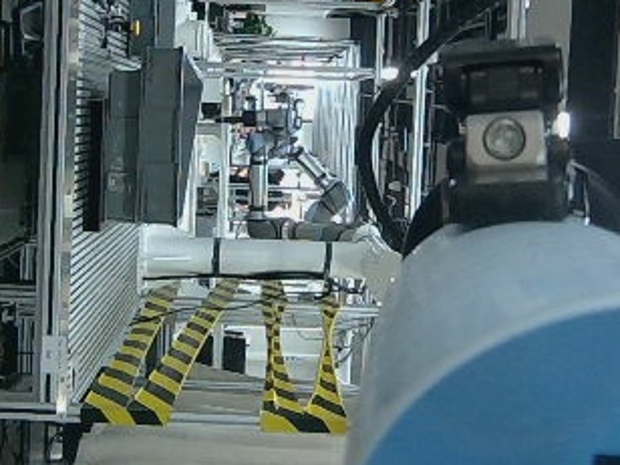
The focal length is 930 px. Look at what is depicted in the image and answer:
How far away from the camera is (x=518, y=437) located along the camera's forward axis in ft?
0.64

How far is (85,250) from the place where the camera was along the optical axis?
209.2cm

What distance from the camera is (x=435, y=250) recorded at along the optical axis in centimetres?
23.0

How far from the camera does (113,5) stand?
216.0cm

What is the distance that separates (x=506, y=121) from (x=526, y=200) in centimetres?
1.9

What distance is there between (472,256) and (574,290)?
0.156ft

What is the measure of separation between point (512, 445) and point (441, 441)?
0.02 m

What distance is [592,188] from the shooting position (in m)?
0.29

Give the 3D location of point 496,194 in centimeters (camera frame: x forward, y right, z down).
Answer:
(21.4, 4.2, -0.9)

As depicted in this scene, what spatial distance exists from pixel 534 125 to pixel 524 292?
0.229ft

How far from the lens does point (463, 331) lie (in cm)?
15.0

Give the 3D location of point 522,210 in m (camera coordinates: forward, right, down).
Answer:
(0.213, 0.048, -0.005)

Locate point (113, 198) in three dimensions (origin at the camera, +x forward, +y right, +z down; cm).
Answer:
(217.2, -46.1, -8.0)

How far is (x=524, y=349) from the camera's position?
19.6cm

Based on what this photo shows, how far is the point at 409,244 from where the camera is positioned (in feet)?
1.00

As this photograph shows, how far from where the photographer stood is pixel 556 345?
0.19 meters
